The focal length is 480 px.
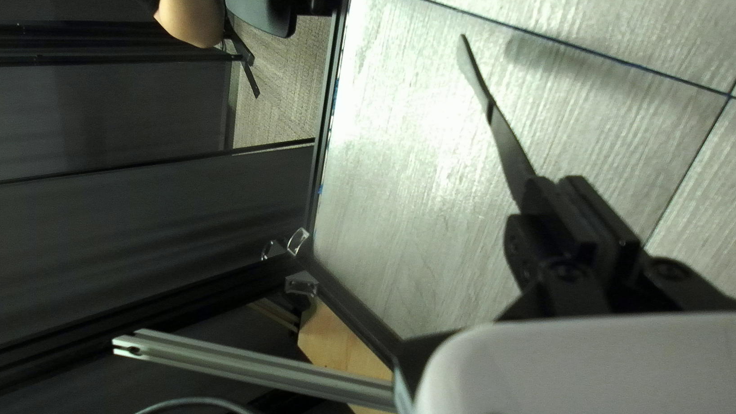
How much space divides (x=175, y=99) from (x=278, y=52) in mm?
566

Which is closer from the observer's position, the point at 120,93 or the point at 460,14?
the point at 460,14

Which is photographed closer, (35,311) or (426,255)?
(426,255)

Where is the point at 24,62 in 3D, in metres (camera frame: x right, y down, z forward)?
(-1.305, -0.550, 1.817)

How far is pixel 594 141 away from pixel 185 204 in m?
1.222

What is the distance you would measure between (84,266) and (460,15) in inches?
41.97

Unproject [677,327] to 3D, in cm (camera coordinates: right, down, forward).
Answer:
(5.3, 2.1, 8.3)

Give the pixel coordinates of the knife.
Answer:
(508, 139)

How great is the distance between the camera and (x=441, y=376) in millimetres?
78

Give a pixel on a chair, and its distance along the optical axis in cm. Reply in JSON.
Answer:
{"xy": [259, 6], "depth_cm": 91.6}

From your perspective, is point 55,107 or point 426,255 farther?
point 55,107

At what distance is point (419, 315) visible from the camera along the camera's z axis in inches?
18.22

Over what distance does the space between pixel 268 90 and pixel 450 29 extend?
6.703 feet

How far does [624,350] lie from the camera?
7.9cm

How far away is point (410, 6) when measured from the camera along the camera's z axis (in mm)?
391

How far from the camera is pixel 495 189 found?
367 millimetres

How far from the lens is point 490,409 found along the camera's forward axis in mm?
72

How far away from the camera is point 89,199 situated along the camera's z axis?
4.001 feet

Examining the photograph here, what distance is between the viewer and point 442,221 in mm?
414
